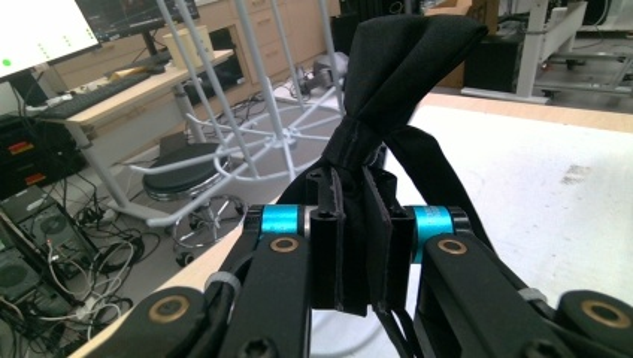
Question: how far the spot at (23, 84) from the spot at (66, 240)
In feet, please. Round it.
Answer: 2 feet.

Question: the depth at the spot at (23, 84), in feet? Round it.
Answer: 4 feet.

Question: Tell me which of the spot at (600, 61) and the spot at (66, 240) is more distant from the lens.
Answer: The spot at (600, 61).

